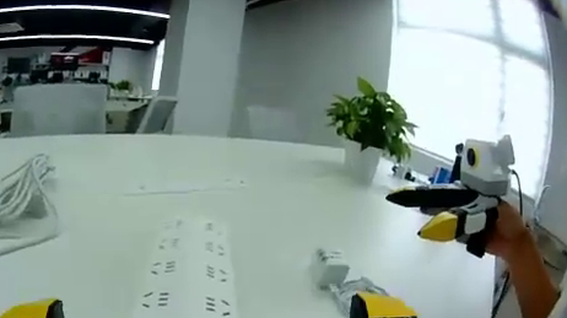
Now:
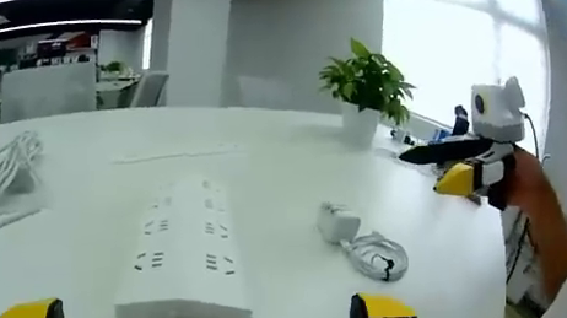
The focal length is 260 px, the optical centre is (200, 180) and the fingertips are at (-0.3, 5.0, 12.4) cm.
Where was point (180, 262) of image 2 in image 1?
[183, 303]
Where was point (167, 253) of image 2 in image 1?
[172, 293]
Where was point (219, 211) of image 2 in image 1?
[219, 255]
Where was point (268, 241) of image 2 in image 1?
[263, 283]
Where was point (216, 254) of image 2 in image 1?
[215, 297]
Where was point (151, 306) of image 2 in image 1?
out of view
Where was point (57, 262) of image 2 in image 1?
[70, 290]
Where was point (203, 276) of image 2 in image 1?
[202, 317]
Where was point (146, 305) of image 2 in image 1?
out of view
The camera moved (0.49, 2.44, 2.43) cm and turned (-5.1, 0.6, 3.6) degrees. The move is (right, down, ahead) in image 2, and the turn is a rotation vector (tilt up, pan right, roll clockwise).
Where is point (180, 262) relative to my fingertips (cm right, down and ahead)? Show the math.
In image 1: (183, 303)
Lens distortion: too large to triangulate
Depth by eye ≈ 17.7 cm
Right of the camera ≈ -1.4 cm
Down from the camera ≈ 5.8 cm
From the fingertips = (right, down, depth) - fingertips = (-1.4, 5.8, 17.7) - (-0.3, 5.0, 12.4) = (-1.1, 0.8, 5.3) cm
Between the fingers? no
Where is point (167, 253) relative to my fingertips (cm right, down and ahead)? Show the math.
In image 1: (172, 293)
Lens distortion: too large to triangulate
Depth by eye ≈ 18.6 cm
Right of the camera ≈ -2.4 cm
Down from the camera ≈ 5.4 cm
From the fingertips = (right, down, depth) - fingertips = (-2.4, 5.4, 18.6) - (-0.3, 5.0, 12.4) = (-2.1, 0.4, 6.2) cm
Between the fingers? no
